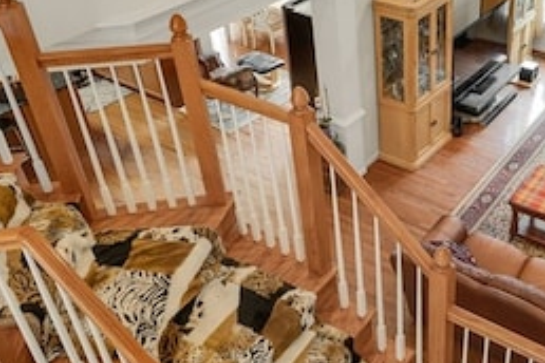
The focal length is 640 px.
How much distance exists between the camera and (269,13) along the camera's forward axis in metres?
9.49

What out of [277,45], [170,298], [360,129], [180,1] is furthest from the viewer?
[277,45]

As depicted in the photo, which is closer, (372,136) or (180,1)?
(180,1)

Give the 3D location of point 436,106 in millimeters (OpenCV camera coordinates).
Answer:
(1717, -785, 6452)

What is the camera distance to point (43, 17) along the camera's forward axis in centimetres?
365

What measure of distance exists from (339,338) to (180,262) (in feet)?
2.56

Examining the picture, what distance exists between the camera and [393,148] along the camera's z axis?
6.52 meters

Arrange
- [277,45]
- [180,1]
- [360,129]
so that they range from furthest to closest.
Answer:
[277,45] → [360,129] → [180,1]

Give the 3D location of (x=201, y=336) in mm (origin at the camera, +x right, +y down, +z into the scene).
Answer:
(-263, 639, 2859)

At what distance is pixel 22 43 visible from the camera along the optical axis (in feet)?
9.32

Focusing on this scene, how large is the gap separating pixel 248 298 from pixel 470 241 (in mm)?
2419

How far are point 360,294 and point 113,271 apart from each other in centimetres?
106

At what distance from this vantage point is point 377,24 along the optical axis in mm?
5799

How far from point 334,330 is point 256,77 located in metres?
5.90

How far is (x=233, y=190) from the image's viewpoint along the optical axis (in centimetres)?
340

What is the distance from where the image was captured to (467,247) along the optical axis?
4.67m

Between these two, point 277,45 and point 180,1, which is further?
point 277,45

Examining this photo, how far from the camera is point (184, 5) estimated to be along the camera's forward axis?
163 inches

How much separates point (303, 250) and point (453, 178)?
353 centimetres

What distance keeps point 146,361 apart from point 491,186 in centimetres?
484

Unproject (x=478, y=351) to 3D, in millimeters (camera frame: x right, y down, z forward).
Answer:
(1444, 1192, 4346)

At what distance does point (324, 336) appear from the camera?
9.80 ft
